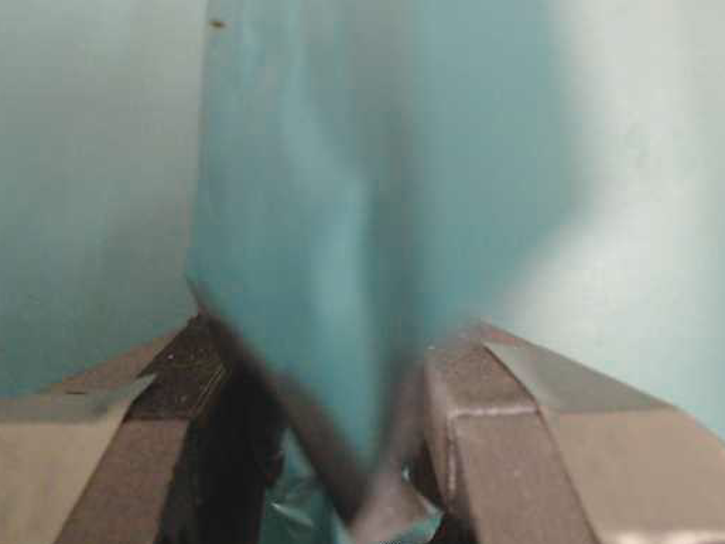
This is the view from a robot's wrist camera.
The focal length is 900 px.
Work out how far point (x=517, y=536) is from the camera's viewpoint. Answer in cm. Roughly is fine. 7
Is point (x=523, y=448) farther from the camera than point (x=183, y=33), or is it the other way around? point (x=183, y=33)
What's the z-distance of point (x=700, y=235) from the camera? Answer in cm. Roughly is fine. 17
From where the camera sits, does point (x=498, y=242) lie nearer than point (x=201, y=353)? no
